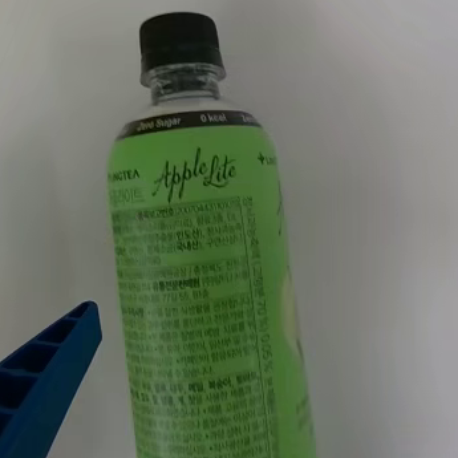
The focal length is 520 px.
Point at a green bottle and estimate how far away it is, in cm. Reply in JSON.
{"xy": [209, 319], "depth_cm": 16.4}
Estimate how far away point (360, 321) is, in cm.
23.0
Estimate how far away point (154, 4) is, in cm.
23.7
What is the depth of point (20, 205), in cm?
22.5
